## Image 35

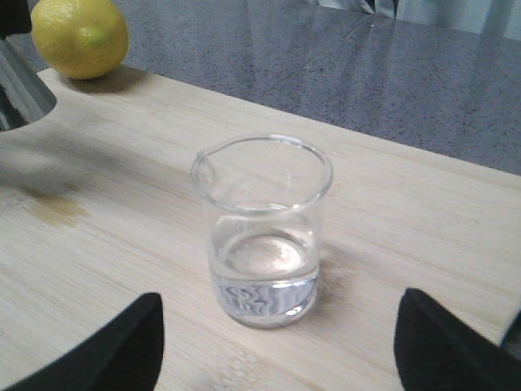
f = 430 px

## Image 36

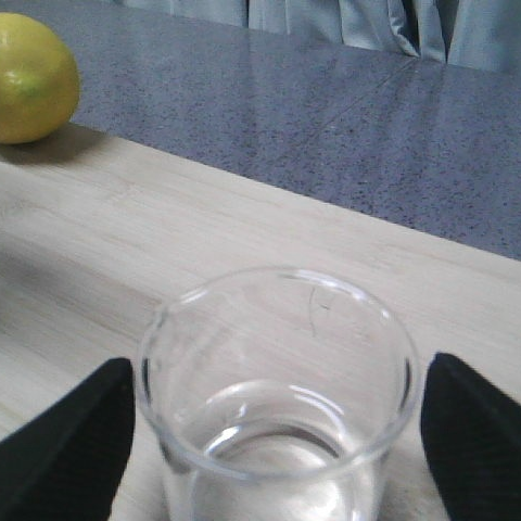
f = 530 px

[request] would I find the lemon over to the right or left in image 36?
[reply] left
